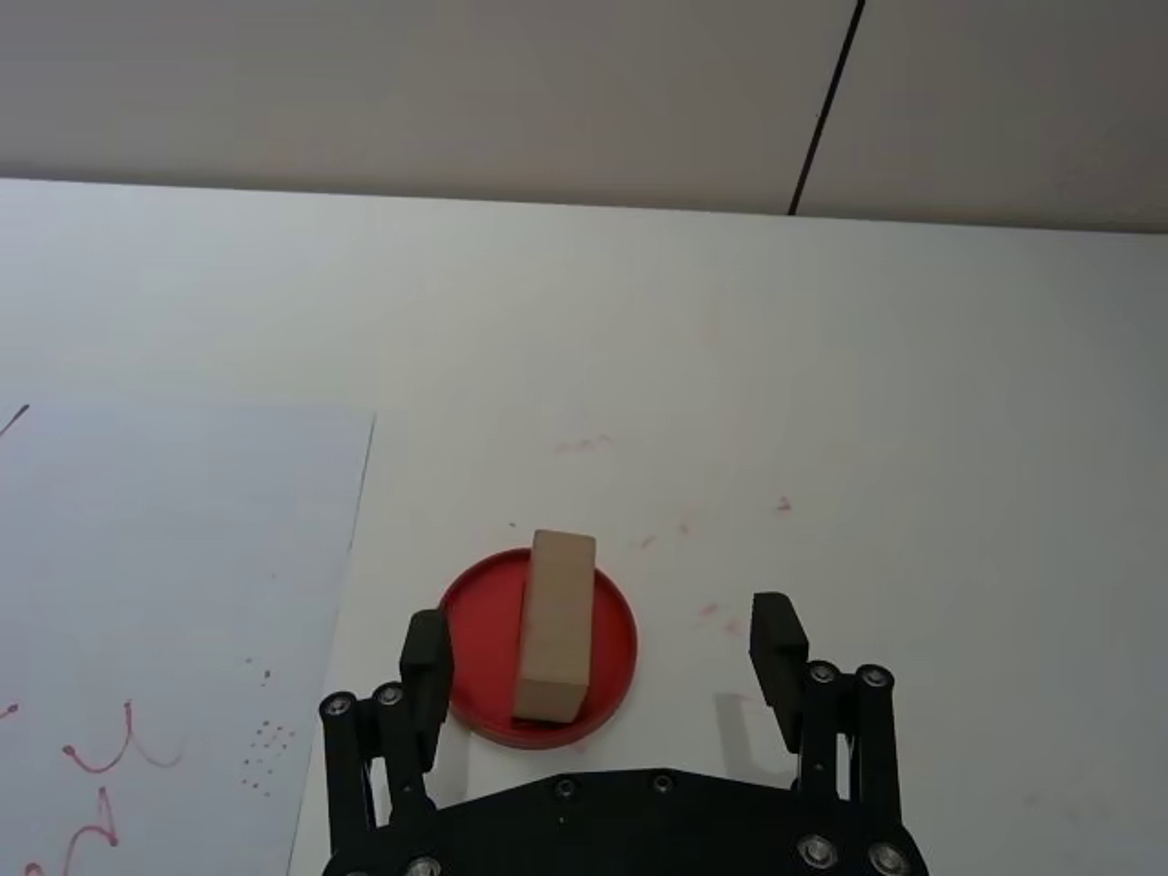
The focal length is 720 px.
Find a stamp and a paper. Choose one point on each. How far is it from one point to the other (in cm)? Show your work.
Stamp: at (552, 626), depth: about 19.3 cm
Paper: at (166, 550), depth: about 23.9 cm
Difference across the image: about 13.2 cm
Depth difference = 23.9 - 19.3 = 4.6 cm
Total distance = sqrt(difference across the image^2 + depth difference^2) = sqrt(13.2^2 + 4.6^2) = 14.0 cm
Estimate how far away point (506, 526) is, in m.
0.263
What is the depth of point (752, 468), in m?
0.296
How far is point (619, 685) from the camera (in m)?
0.218
